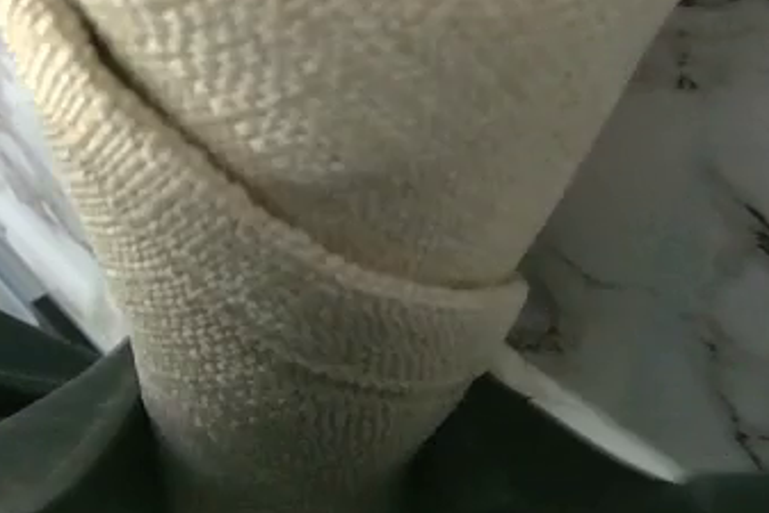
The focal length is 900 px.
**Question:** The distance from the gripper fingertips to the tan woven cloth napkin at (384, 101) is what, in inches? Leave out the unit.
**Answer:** 3.6

